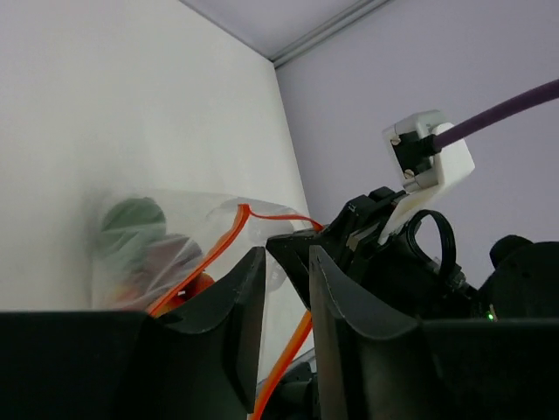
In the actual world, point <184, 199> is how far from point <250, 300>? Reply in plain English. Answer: 44.8cm or so.
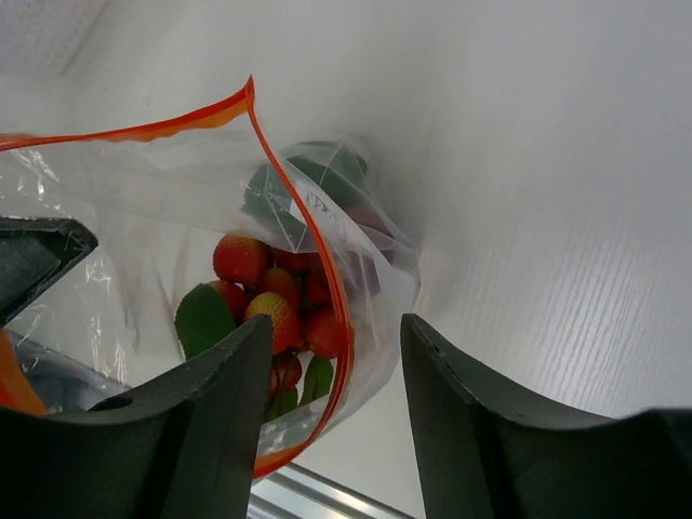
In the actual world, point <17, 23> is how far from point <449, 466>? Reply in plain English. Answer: 54.6cm or so.
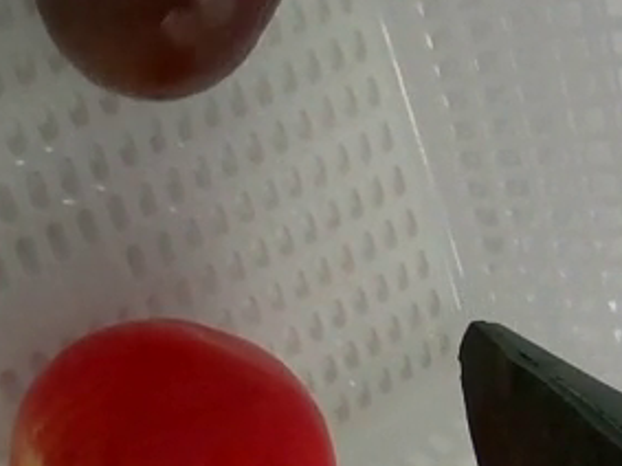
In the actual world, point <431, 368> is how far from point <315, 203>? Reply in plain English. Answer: 8.0cm or so.
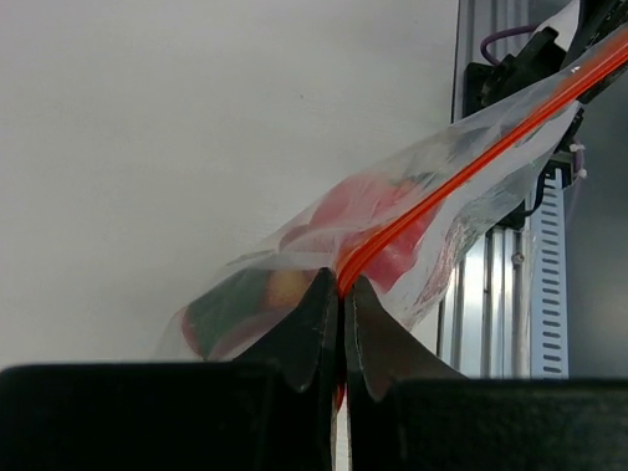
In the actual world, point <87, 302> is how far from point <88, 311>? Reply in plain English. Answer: 0.8cm or so.
